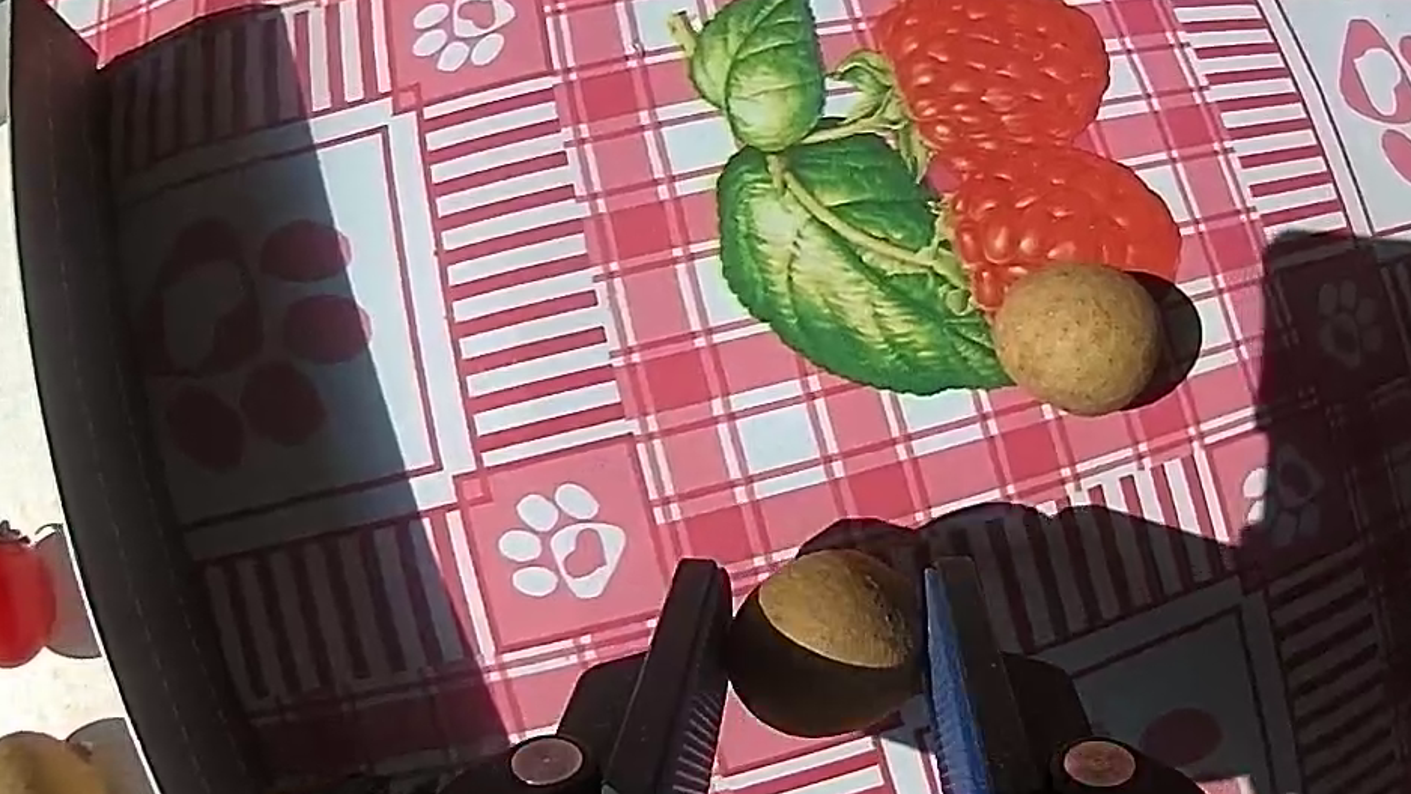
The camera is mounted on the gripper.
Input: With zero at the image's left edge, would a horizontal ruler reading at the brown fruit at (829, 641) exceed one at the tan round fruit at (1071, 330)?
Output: No.
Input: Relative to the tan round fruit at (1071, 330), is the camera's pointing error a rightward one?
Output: No.
